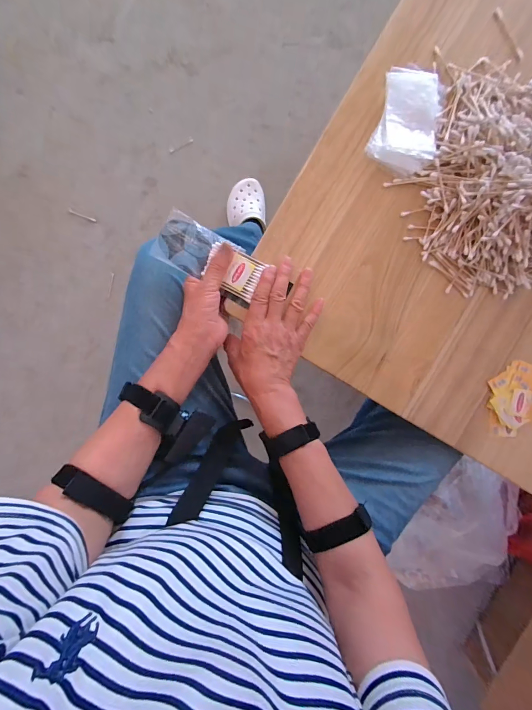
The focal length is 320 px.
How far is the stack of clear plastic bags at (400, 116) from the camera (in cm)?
42.2
